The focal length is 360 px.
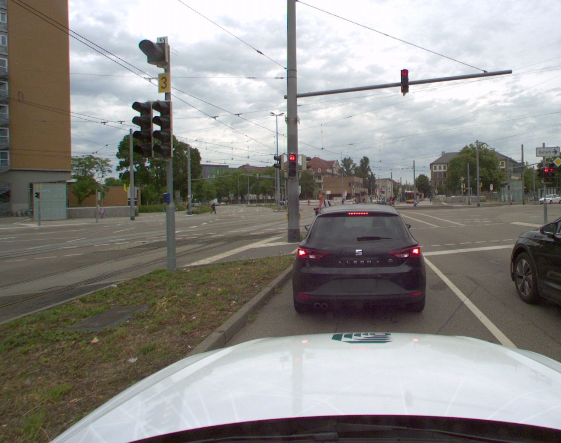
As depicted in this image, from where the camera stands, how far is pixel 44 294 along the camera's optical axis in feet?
25.3

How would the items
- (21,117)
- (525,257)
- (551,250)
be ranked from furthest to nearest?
(21,117)
(525,257)
(551,250)

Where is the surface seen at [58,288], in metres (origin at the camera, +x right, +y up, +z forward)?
(-4.08, -1.23, 8.11)

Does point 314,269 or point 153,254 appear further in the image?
point 153,254

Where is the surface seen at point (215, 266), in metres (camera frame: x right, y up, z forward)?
(-1.28, -0.93, 8.32)

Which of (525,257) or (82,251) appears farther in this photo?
(82,251)

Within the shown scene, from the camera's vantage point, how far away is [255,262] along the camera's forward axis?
8819 mm

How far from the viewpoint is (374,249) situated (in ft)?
13.9

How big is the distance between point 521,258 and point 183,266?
24.4 feet

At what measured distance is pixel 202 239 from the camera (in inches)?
661

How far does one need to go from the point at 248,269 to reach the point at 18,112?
73.6m

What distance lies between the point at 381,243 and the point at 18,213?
76137mm

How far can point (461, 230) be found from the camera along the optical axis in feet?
52.7

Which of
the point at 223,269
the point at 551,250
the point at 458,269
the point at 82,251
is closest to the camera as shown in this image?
the point at 551,250

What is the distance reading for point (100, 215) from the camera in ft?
166

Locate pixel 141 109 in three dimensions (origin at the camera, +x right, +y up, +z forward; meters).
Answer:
(-2.55, 2.14, 7.52)

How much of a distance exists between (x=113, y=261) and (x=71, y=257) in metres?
2.07

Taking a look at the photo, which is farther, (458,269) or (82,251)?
(82,251)

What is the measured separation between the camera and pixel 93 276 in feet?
30.2

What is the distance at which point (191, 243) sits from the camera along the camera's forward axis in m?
15.4

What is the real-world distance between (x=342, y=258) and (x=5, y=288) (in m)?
7.40

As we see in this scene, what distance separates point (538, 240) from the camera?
13.7 feet

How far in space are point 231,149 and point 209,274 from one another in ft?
92.2
